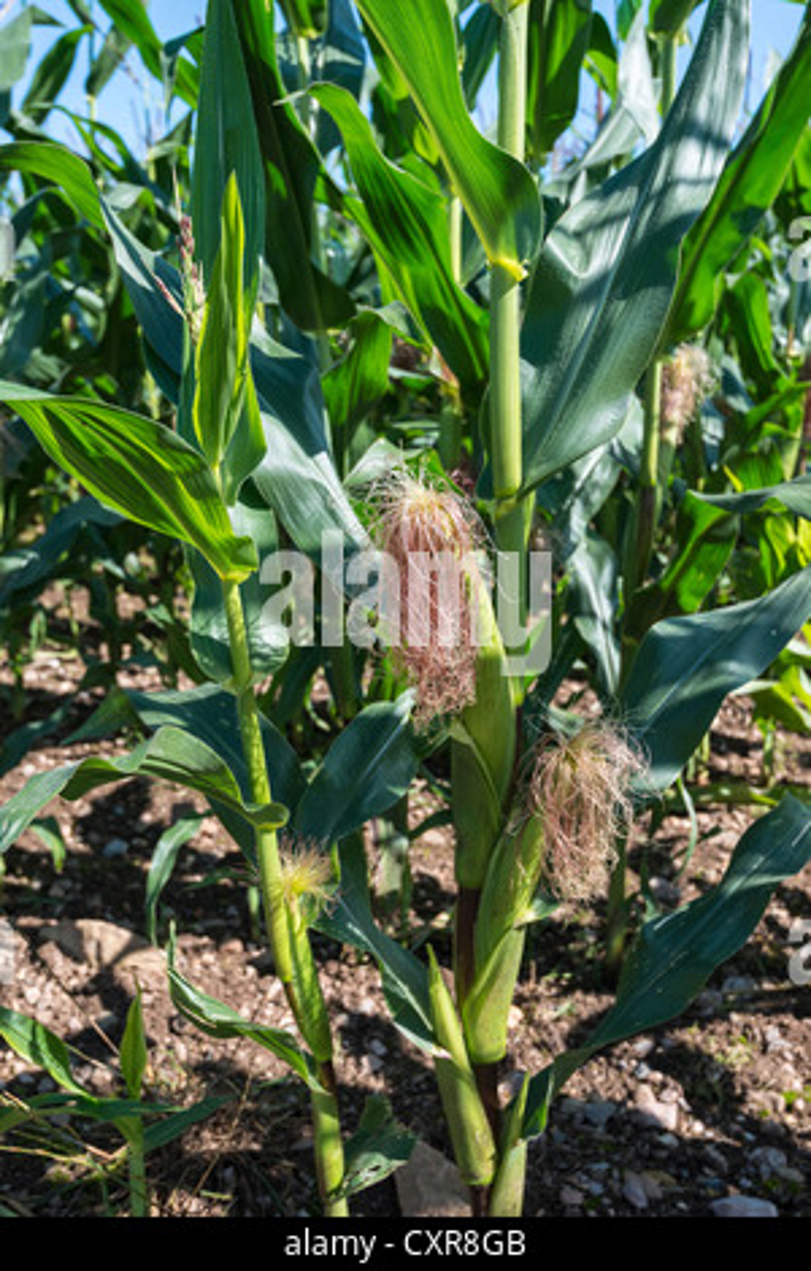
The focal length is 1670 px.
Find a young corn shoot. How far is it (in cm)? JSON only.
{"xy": [271, 866], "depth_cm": 106.8}
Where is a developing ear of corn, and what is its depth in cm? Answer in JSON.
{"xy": [450, 650], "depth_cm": 102.7}
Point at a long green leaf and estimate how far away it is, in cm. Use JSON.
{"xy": [409, 242], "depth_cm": 114.4}
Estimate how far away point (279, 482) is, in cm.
109.6
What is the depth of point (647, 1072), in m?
1.454
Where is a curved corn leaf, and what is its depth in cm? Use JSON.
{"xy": [228, 358], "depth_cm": 90.4}
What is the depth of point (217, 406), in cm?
92.4
